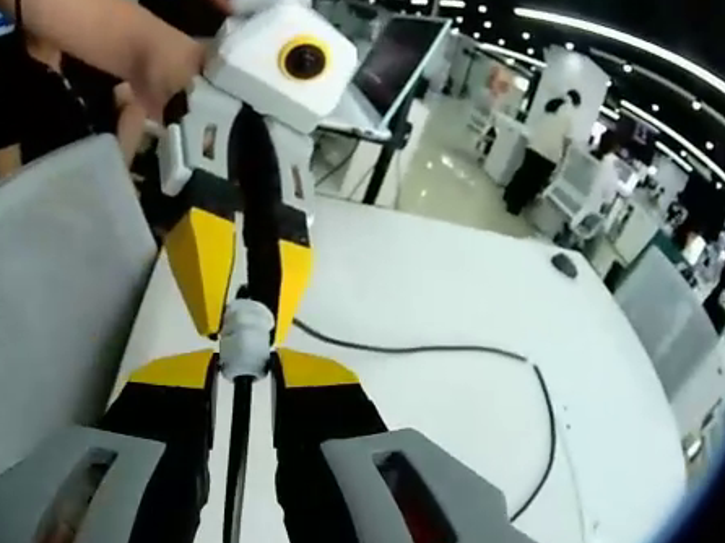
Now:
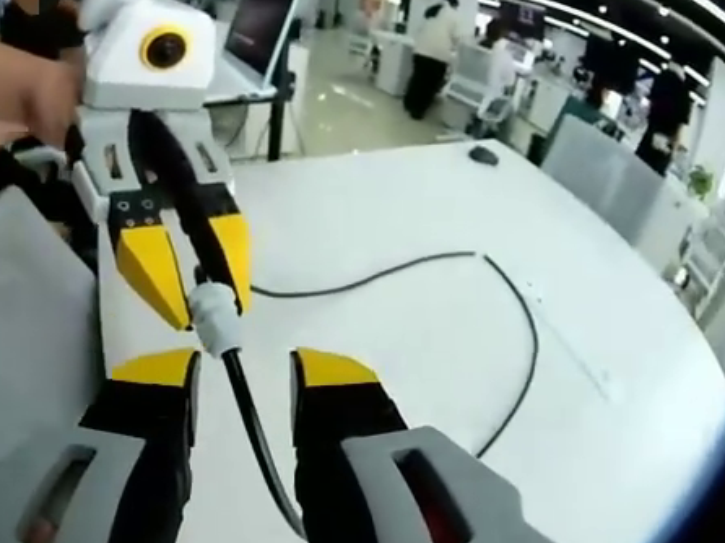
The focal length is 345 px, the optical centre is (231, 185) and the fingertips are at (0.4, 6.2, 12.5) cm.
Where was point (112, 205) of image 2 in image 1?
[192, 181]
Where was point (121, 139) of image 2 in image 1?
[225, 125]
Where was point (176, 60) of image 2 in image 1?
[308, 75]
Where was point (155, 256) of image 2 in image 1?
[214, 247]
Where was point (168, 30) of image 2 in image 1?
[310, 41]
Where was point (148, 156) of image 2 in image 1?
[240, 161]
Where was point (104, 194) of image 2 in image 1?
[189, 166]
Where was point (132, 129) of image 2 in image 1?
[237, 123]
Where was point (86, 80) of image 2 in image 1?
[215, 56]
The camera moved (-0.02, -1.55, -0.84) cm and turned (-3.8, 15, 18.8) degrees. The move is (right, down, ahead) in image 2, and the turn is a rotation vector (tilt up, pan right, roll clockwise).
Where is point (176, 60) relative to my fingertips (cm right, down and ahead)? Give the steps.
Same point in image 1: (308, 75)
Lens distortion: too large to triangulate
Depth by eye: about 17.7 cm
Right of the camera: about -3.0 cm
Down from the camera: about -6.7 cm
Offset = (right, down, depth) - fingertips = (-3.0, -6.7, 17.7) - (0.4, 6.2, 12.5) = (-3.4, -12.9, 5.2) cm
Between the fingers? no
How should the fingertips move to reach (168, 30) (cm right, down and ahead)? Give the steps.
Same point in image 1: (310, 41)
Lens distortion: too large to triangulate
Depth by eye: about 16.3 cm
Right of the camera: about -3.2 cm
Down from the camera: about -8.0 cm
Offset = (right, down, depth) - fingertips = (-3.2, -8.0, 16.3) - (0.4, 6.2, 12.5) = (-3.6, -14.2, 3.8) cm
Between the fingers? no
